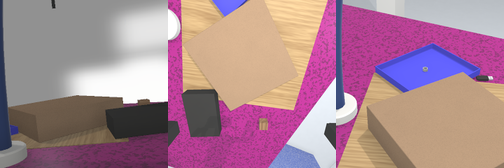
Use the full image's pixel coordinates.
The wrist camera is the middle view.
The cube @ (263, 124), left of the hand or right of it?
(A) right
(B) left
(A)
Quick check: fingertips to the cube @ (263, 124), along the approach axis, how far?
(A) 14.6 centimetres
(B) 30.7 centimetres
(B)
